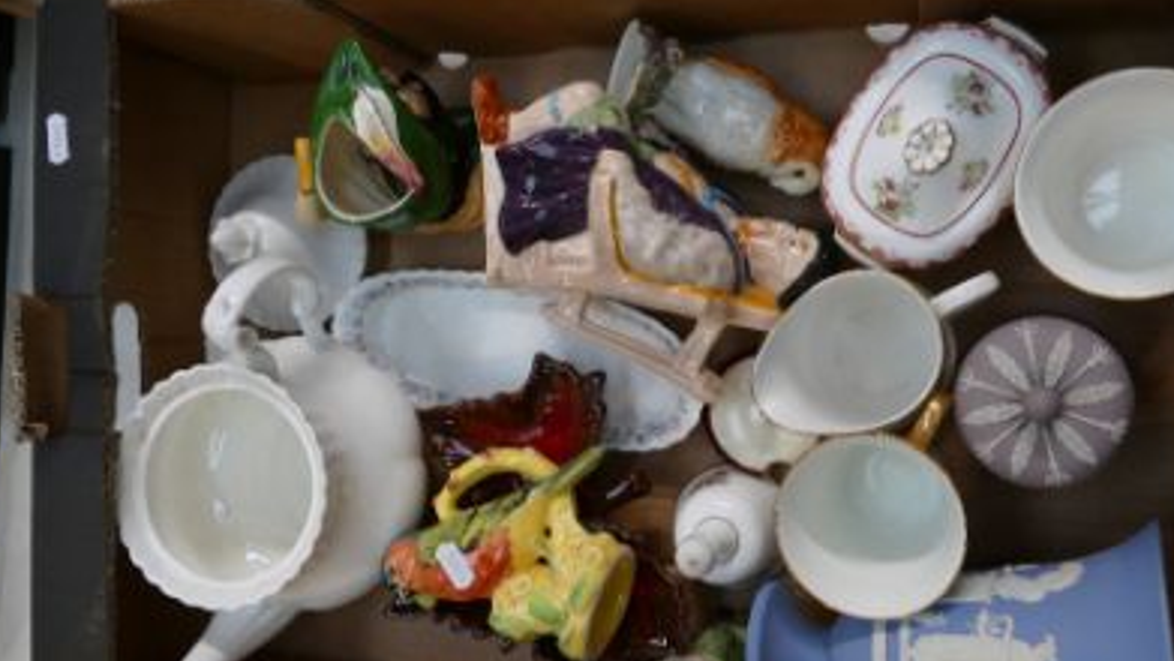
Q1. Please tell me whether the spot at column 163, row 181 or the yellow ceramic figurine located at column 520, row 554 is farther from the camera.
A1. spot at column 163, row 181

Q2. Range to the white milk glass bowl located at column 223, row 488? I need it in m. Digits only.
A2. 0.697

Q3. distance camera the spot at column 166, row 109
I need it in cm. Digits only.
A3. 76.0

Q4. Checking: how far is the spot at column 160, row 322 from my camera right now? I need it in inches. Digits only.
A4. 29.8

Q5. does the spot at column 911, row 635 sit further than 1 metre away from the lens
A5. no

